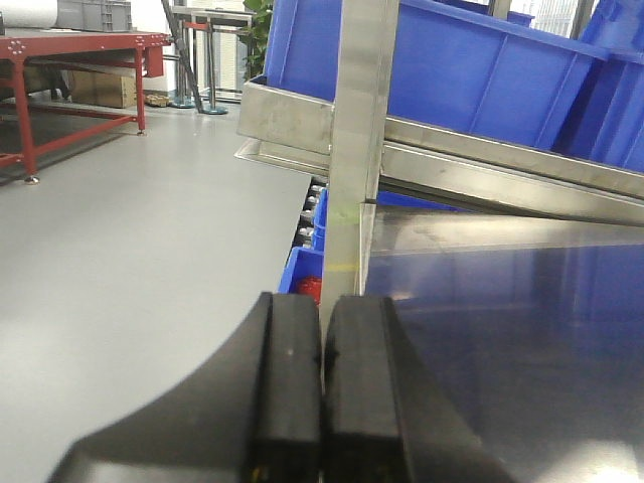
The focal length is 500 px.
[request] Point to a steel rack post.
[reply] column 357, row 151
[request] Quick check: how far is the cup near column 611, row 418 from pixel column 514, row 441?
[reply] I'd need a view that shows the cup, and this one doesn't.
